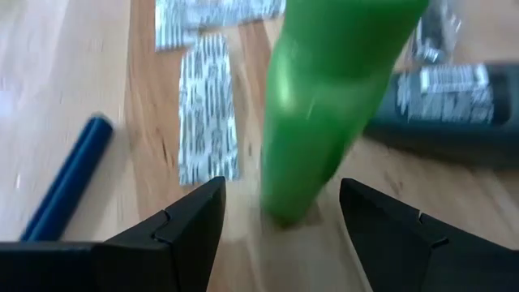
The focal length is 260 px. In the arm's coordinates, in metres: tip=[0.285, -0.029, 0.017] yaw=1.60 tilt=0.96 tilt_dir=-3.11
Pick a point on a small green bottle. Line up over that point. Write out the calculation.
Small green bottle: pixel (328, 105)
Where the gripper would land: (285, 194)
Error right in the image ≈ 0.005 m
Error up in the image ≈ -0.005 m, ignoring height (the point only appears above the landing spot because of the viewpoint)
Image right, in the arm's axes = (cos(yaw), sin(yaw)) = (cos(1.60), sin(1.60)) = (-0.029, 1.000)
Image up, in the arm's axes = (-sin(yaw), cos(yaw)) = (-1.000, -0.029)
Move = error right × image right + error up × image up = 0.005 × (-0.029, 1.000) + (-0.005) × (-1.000, -0.029) = (0.005, 0.005) m
Goal = tip + move = (0.285, -0.029) + (0.005, 0.005) = (0.290, -0.024) m
Distance to move = √(0.005² + 0.005²) = 0.007 m
Lined up to begin with (within 0.02 m)? 0.007 < 0.02, so yes
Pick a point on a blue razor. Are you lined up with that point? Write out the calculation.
Blue razor: pixel (70, 180)
Where the gripper would land: (285, 194)
Error right in the image ≈ -0.096 m
Error up in the image ≈ 0.007 m
Image right, in the arm's axes = (cos(yaw), sin(yaw)) = (cos(1.60), sin(1.60)) = (-0.029, 1.000)
Image up, in the arm's axes = (-sin(yaw), cos(yaw)) = (-1.000, -0.029)
Move = error right × image right + error up × image up = -0.096 × (-0.029, 1.000) + 0.007 × (-1.000, -0.029) = (-0.004, -0.096) m
Goal = tip + move = (0.285, -0.029) + (-0.004, -0.096) = (0.281, -0.125) m
Distance to move = √((-0.004)² + (-0.096)²) = 0.096 m
Lined up (within 0.02 m)? 0.096 ≥ 0.02, so no
